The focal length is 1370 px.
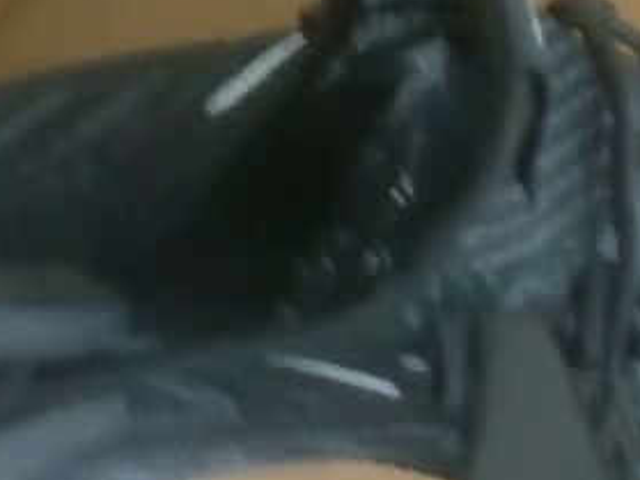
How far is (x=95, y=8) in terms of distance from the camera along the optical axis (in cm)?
42.6

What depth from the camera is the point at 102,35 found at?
0.42 meters

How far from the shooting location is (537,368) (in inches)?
4.11

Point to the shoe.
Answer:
[496,244]

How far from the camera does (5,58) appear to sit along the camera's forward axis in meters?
0.42

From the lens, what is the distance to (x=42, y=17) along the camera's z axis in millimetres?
421

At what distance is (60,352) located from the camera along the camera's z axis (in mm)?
160
